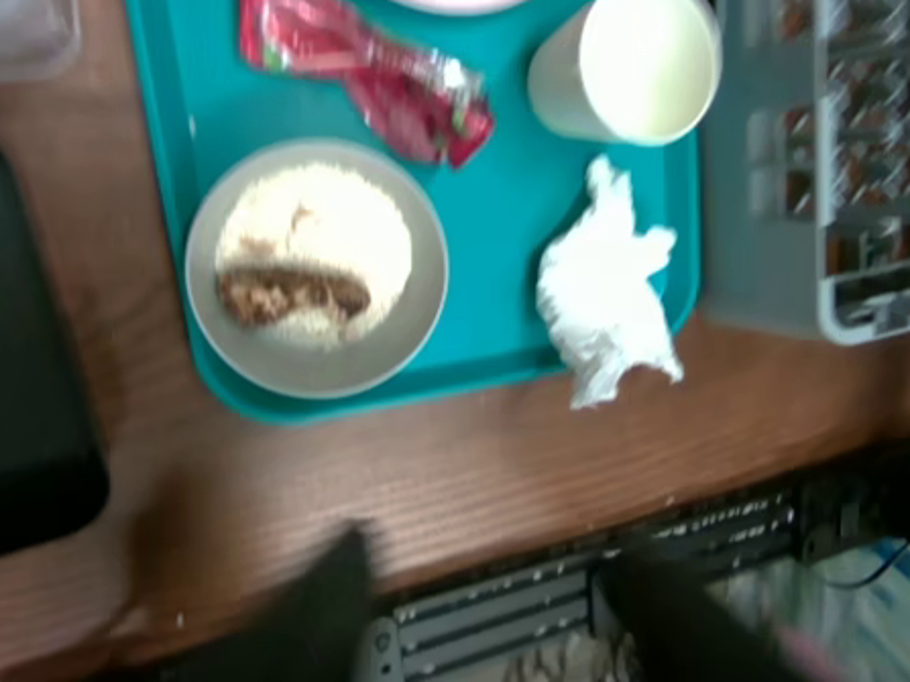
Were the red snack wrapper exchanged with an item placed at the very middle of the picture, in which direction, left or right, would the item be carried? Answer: Left.
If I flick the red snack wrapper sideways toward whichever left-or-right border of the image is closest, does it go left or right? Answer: Left.
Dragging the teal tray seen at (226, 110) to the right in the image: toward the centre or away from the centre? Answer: Toward the centre.
